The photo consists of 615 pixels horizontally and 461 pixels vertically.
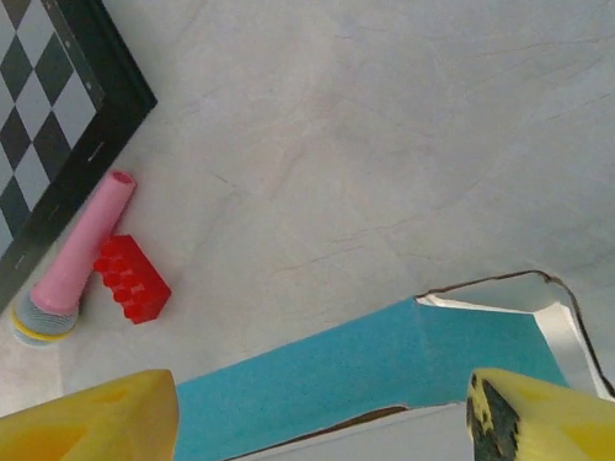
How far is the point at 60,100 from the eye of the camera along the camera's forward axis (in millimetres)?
350

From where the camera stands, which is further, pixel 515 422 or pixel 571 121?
pixel 571 121

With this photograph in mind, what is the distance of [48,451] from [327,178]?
0.22 m

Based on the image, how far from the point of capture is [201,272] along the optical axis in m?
0.34

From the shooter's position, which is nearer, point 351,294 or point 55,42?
point 351,294

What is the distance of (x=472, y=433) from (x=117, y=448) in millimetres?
63

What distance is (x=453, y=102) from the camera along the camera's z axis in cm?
23.2

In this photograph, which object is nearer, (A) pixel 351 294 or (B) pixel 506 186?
(B) pixel 506 186

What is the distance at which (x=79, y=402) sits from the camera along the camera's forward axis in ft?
0.26

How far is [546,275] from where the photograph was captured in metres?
0.22

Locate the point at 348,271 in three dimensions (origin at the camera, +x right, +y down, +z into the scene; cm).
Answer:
(2.3, 2.3, 27.5)

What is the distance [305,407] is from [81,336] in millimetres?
377

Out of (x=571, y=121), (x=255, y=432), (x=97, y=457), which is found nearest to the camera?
(x=97, y=457)

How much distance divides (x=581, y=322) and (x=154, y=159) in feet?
0.96

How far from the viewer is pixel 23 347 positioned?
0.50 meters

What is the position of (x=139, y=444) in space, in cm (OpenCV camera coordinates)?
(-2.7, 3.4, 7.8)

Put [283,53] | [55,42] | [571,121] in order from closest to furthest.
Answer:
[571,121], [283,53], [55,42]

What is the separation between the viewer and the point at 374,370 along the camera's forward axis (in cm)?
11.8

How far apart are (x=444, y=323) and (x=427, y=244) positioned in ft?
0.42

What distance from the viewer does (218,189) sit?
0.33 m

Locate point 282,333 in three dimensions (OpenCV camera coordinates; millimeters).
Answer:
(-16, 65, 307)

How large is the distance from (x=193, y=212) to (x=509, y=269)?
8.34 inches

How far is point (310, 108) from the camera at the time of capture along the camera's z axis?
278 millimetres
